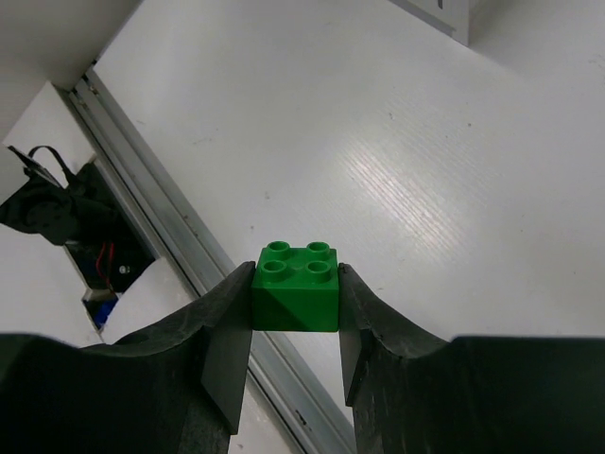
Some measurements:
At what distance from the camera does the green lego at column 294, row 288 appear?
4.9 inches
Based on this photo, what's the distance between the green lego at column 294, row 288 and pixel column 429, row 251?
10.0 inches
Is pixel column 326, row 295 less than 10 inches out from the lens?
Yes
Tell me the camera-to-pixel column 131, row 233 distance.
18.9 inches
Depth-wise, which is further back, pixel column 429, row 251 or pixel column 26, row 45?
Pixel column 26, row 45
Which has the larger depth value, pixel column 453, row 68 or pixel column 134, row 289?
Pixel column 134, row 289
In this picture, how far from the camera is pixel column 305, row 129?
16.5 inches
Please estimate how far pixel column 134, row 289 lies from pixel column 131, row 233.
2.9 inches
